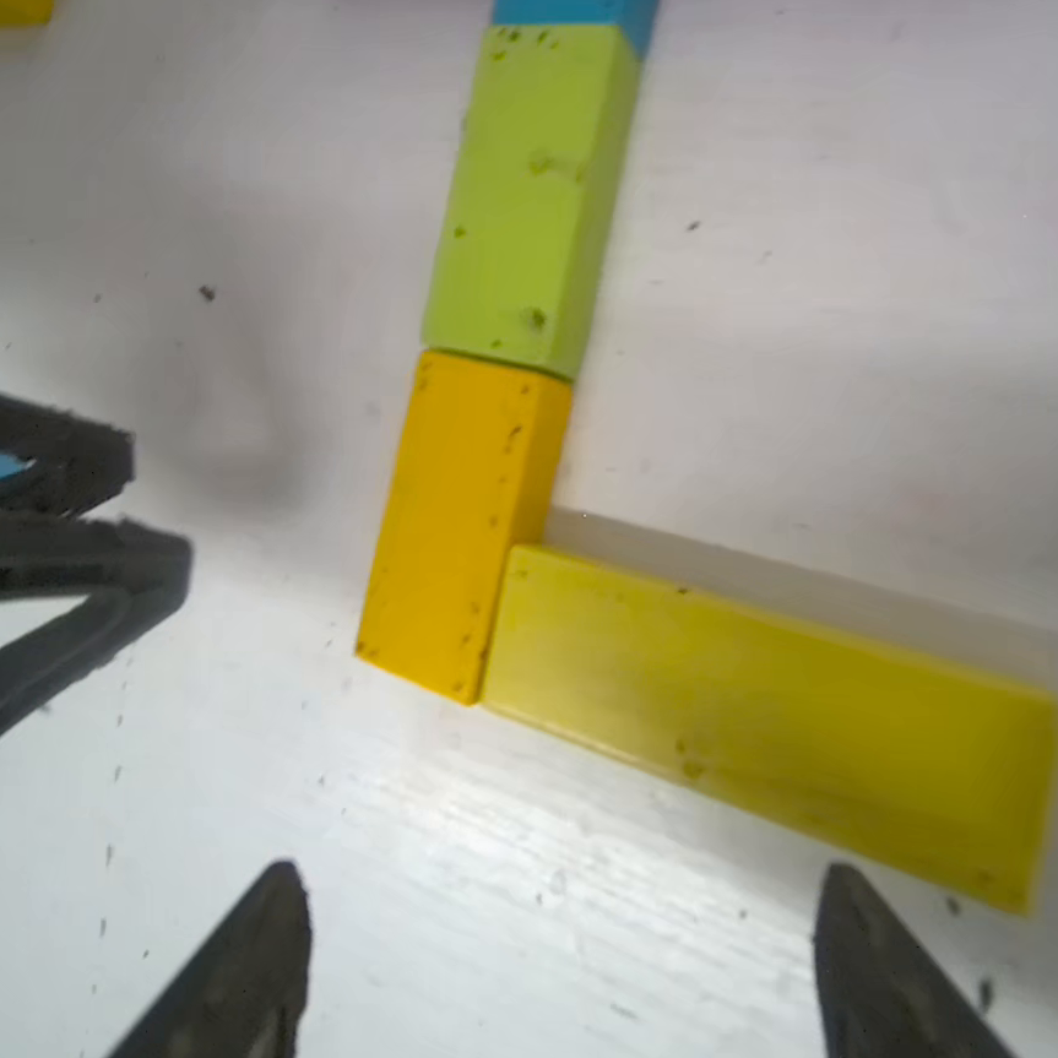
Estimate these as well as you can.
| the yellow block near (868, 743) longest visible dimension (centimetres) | 8.8 |
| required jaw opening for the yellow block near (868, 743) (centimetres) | 2.9 |
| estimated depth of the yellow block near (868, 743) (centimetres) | 12.4 |
